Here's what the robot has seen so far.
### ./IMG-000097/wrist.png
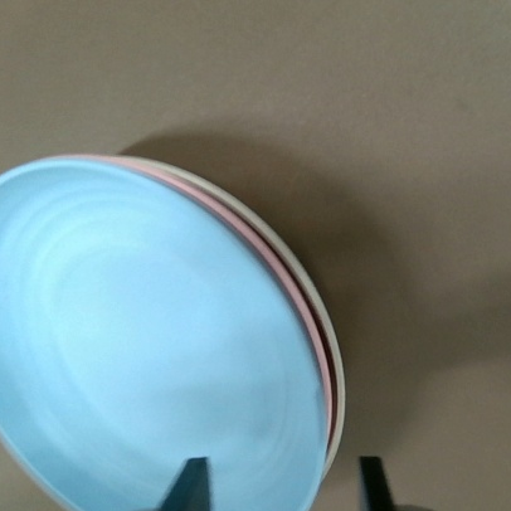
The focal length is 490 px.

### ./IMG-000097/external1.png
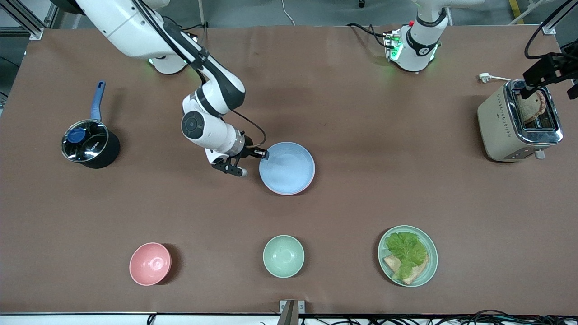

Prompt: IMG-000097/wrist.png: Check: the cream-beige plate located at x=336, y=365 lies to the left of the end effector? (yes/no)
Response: No

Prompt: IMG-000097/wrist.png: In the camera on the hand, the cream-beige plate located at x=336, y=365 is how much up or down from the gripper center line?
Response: Up 29 mm

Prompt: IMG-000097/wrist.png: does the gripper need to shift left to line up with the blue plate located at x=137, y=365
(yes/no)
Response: Yes

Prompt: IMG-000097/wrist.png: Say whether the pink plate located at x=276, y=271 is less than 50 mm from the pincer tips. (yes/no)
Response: No

